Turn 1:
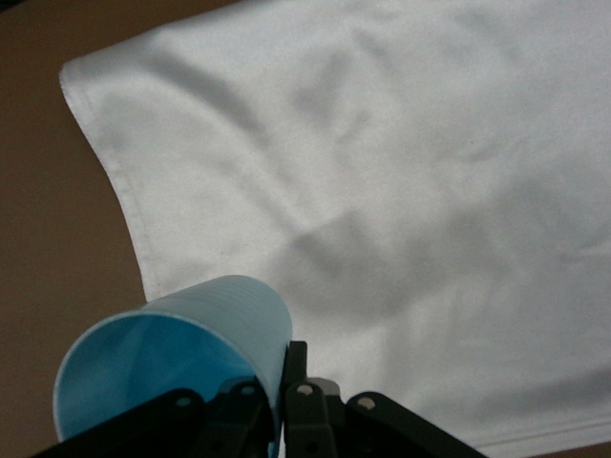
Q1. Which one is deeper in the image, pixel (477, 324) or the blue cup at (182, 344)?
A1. pixel (477, 324)

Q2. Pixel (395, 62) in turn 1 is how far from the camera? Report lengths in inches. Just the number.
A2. 9.8

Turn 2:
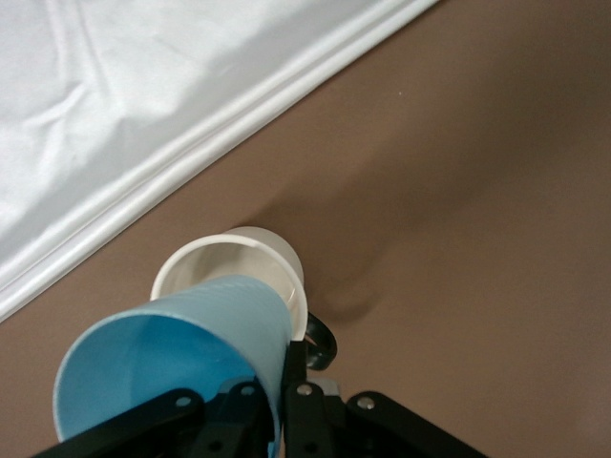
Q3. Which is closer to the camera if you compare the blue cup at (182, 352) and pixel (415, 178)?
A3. blue cup at (182, 352)

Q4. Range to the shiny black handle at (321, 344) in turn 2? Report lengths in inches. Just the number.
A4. 10.4

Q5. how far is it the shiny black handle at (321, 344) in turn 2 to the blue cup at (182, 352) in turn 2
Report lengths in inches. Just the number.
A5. 4.5

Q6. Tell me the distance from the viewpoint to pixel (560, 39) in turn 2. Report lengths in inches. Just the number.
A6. 10.8

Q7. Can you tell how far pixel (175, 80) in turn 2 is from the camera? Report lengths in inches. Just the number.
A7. 11.0

